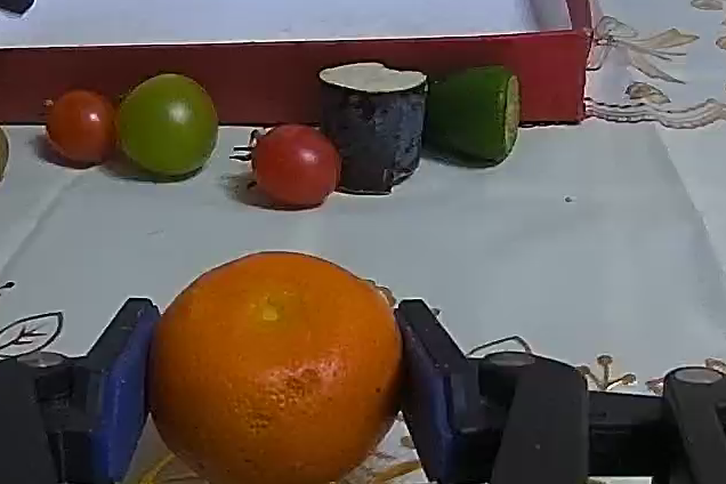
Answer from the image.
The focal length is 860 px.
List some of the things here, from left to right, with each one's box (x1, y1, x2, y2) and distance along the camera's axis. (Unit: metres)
1. red cherry tomato: [46, 89, 115, 166], 0.301 m
2. green round fruit: [118, 74, 218, 178], 0.283 m
3. red cherry tomato: [251, 124, 340, 209], 0.261 m
4. dark cylindrical vegetable piece: [320, 63, 428, 193], 0.267 m

